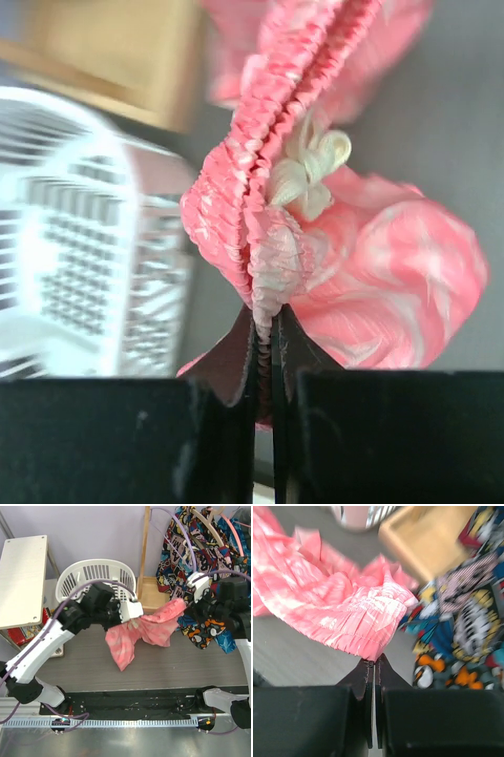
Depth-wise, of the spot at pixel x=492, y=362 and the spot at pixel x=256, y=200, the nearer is the spot at pixel x=256, y=200.
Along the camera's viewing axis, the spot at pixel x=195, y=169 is 20 inches out.
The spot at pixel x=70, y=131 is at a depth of 20 inches.
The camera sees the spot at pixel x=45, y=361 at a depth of 24 inches.
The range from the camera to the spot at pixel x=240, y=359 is 4 inches.
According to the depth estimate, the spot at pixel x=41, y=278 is 25 inches from the camera.
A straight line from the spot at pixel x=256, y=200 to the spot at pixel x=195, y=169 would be 15 inches long.
